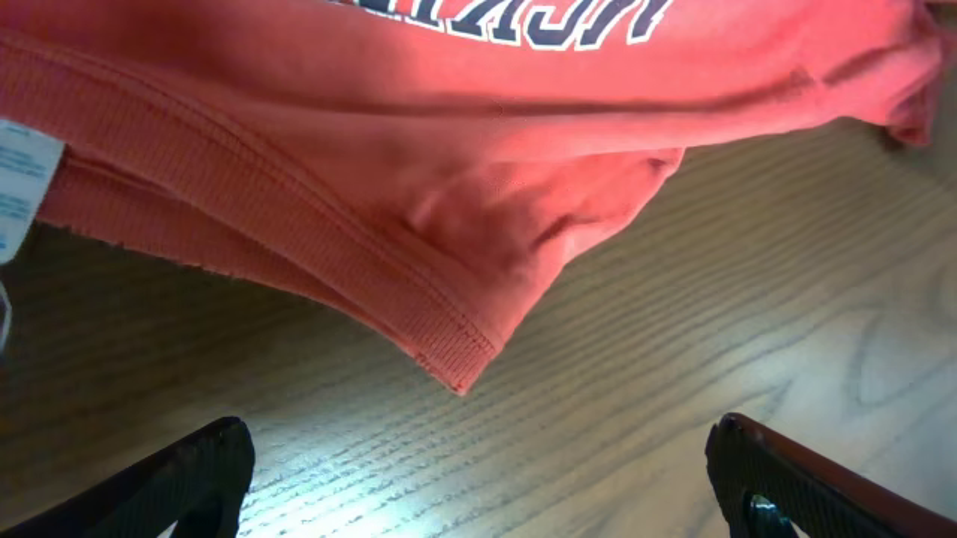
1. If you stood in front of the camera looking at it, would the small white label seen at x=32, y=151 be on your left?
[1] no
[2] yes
[1]
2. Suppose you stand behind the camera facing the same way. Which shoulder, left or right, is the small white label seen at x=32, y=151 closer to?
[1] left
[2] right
[1]
